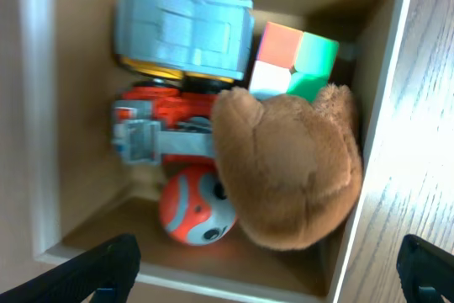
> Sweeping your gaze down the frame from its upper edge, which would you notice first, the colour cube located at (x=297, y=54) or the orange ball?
the colour cube
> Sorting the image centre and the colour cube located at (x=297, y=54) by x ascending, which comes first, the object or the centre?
the centre
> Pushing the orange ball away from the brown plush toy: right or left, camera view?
left
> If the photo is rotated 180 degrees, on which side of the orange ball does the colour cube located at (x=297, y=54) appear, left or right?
left
